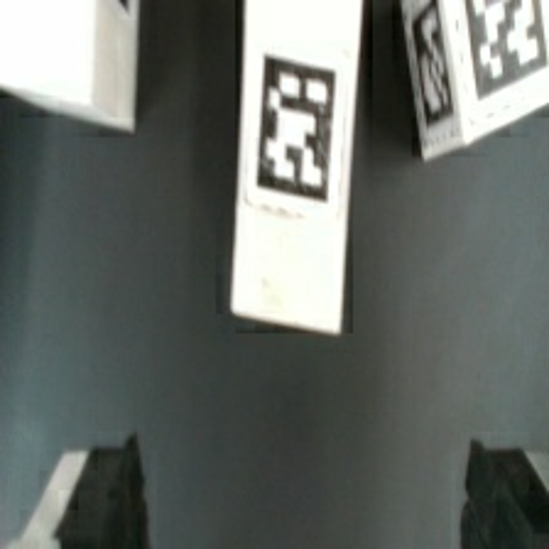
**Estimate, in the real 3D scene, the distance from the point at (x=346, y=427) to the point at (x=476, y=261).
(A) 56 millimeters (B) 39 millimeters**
A

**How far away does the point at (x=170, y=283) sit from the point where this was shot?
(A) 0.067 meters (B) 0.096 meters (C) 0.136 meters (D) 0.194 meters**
C

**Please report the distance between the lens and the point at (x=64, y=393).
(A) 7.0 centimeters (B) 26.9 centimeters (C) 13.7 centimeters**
C

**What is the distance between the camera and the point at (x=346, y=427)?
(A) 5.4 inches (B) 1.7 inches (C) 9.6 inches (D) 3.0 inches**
A

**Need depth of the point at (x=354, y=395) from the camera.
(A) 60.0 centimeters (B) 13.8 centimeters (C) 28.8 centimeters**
B

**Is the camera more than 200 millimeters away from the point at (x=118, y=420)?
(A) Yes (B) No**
B

